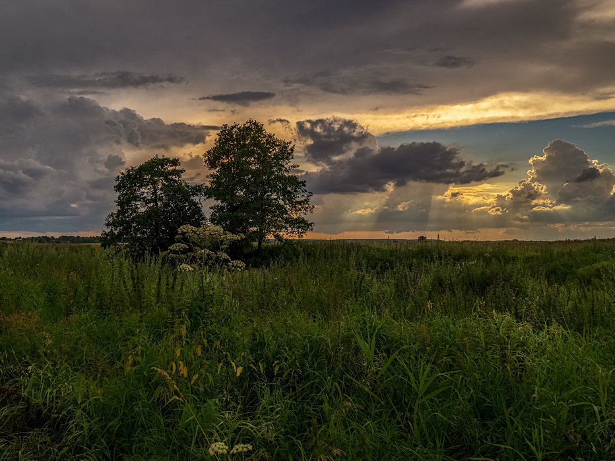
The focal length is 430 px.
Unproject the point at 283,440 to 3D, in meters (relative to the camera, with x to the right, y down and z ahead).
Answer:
(-0.22, 1.90, 3.90)

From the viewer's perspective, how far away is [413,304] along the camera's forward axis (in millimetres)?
8059

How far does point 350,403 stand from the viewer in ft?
13.4

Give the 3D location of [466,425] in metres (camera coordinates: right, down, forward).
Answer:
(1.43, 1.75, 3.84)

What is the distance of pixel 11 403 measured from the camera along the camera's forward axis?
464 centimetres

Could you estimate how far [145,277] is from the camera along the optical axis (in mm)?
7874

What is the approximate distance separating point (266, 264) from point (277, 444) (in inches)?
859

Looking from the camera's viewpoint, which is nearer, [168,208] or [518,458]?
[518,458]

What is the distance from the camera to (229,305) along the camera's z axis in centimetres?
658

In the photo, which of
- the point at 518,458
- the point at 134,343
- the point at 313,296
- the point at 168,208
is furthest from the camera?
the point at 168,208

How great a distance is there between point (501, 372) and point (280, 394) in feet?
7.35

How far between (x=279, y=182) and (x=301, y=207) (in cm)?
229

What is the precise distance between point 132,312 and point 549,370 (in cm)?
578

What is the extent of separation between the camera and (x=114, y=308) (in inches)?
285

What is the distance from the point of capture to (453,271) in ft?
44.9

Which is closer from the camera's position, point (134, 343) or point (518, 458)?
point (518, 458)

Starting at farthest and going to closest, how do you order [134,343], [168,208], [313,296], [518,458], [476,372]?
[168,208] → [313,296] → [134,343] → [476,372] → [518,458]

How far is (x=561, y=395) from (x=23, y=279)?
9.13 m

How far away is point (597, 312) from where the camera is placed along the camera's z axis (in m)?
7.68

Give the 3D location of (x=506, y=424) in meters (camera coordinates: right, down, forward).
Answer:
(1.84, 1.79, 3.92)

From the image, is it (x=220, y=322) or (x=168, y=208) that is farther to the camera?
(x=168, y=208)

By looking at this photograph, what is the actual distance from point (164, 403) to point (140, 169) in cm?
2383

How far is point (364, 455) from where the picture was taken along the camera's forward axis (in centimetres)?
359
